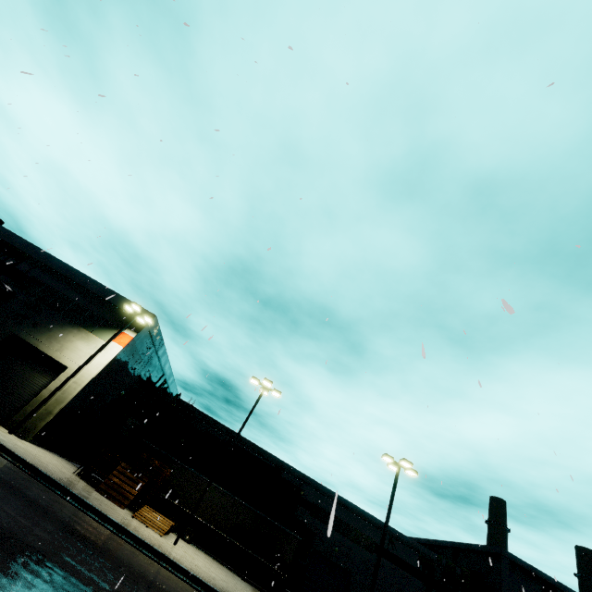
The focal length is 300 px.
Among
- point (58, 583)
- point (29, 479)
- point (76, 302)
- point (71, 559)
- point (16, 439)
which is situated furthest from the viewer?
point (76, 302)

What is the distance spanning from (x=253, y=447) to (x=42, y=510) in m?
34.2

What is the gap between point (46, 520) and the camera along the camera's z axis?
8.63m

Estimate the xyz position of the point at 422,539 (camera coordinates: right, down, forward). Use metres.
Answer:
(23.10, 44.59, 54.16)

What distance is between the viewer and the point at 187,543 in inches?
755

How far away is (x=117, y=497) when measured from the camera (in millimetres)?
16500

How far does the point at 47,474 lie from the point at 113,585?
835cm

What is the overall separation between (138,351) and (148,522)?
13.3 meters

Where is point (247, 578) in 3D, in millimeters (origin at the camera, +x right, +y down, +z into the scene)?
(-3938, 22913, 24000)

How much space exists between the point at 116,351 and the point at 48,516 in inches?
582

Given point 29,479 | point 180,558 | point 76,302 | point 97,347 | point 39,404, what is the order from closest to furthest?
1. point 29,479
2. point 180,558
3. point 39,404
4. point 97,347
5. point 76,302

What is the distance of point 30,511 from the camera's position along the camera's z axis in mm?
8555

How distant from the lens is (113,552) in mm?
9547

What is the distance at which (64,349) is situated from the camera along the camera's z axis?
21750mm

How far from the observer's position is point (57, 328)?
886 inches

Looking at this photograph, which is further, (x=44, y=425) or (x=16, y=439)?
(x=44, y=425)

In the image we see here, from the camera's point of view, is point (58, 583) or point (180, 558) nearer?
point (58, 583)

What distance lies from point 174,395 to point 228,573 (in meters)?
24.9

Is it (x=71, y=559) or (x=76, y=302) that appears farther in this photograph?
(x=76, y=302)

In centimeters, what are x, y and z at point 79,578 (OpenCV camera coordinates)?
(-476, 620, 649)

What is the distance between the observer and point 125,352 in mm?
23172

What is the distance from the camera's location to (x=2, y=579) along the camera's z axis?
15.9ft

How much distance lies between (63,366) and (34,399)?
2588mm
